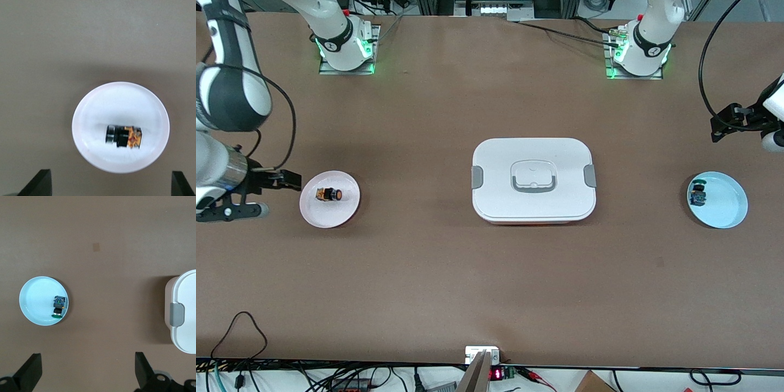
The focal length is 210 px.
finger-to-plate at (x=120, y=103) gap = 24 cm
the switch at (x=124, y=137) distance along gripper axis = 21 cm
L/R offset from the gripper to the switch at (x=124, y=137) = Right 1 cm
